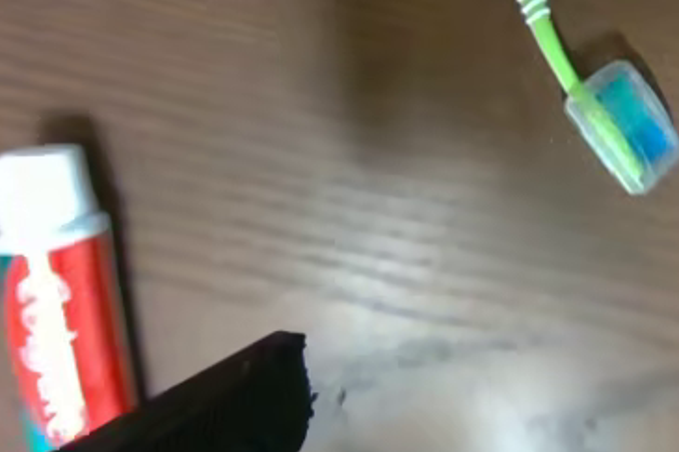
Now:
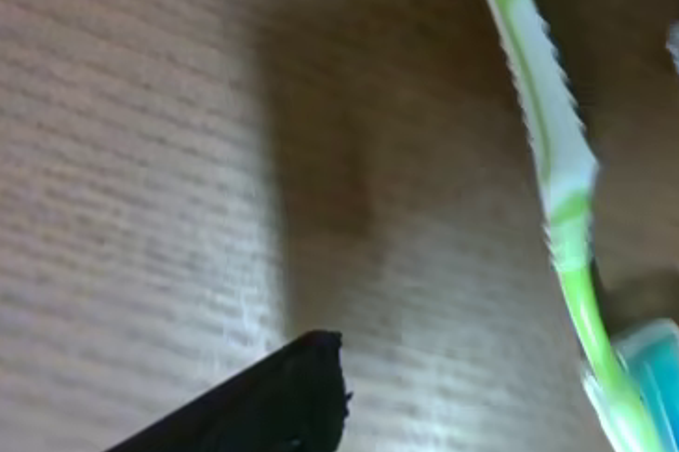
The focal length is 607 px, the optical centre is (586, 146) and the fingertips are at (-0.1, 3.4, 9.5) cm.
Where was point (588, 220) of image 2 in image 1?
out of view
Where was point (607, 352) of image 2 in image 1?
[578, 85]
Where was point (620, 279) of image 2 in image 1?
[581, 43]
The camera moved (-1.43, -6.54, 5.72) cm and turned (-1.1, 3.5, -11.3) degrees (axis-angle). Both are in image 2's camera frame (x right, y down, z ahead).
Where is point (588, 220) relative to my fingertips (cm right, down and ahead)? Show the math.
Same point in image 1: out of view, so can't triangulate
Estimated depth: about 11.7 cm
Right of the camera = (x - centre x) * depth / focal length = (588 - 586) * 11.7 / 607 = 0.0 cm
Down from the camera = (y - centre y) * depth / focal length = (220 - 146) * 11.7 / 607 = 1.4 cm
From the fingertips = (right, down, depth) - fingertips = (0.0, 1.4, 11.7) - (-0.1, 3.4, 9.5) = (0.1, -2.0, 2.2) cm
Would closing now pinch that exact spot? no
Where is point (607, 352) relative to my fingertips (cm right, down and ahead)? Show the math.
Same point in image 1: (578, 85)
Lens distortion: small
With the camera's turn undone = (578, 85) rotated by (1.1, -3.5, 11.3) degrees = (554, 69)
Parallax in y = 69 - 352 = -283 px
Pixels from centre = 69 - 146 = -77 px
Depth = (focal length * move down - pixels from centre * move ahead) / parallax = (607 * (-6.54) - (-77) * 5.72) / (-283) = (-3969.78 - (-440.44)) / (-283) = -3529.34 / (-283) = 12.5 cm
Right of the camera = (x - centre x) * depth / focal length = (607 - 586) * 12.5 / 607 = 0.4 cm
Down from the camera = (y - centre y) * depth / focal length = (352 - 146) * 12.5 / 607 = 4.2 cm
From the fingertips = (right, down, depth) - fingertips = (0.4, 4.2, 12.5) - (-0.1, 3.4, 9.5) = (0.5, 0.8, 3.0) cm
Would closing now pinch that exact spot? no
